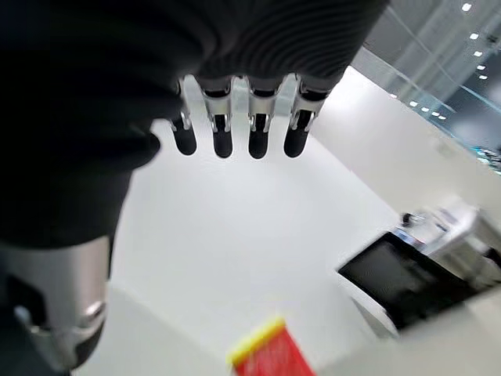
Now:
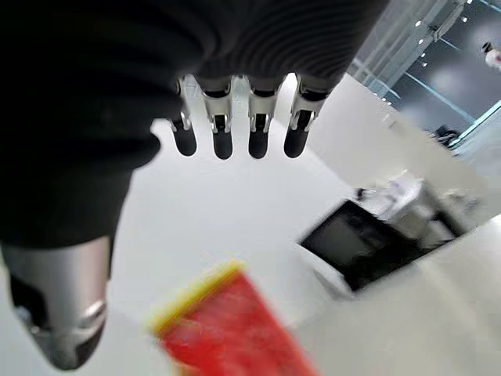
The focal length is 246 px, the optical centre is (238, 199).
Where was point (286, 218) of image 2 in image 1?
[318, 244]
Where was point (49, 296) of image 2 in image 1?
on the gripper
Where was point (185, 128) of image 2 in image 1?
on the gripper
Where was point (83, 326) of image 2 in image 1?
on the gripper
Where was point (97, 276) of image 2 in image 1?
on the gripper
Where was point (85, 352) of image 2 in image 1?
on the gripper
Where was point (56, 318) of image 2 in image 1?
on the gripper
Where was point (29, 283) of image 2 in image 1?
on the gripper
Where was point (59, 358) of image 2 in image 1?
on the gripper
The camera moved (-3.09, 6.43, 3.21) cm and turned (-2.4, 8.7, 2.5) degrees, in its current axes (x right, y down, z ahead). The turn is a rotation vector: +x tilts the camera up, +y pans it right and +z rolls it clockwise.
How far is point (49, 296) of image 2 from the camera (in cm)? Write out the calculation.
Same point in image 1: it moves with the camera, so can't triangulate
Depth by eye ≈ 6.2 cm
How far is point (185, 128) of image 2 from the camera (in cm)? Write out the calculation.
Same point in image 1: it moves with the camera, so can't triangulate
Depth by eye ≈ 16.0 cm
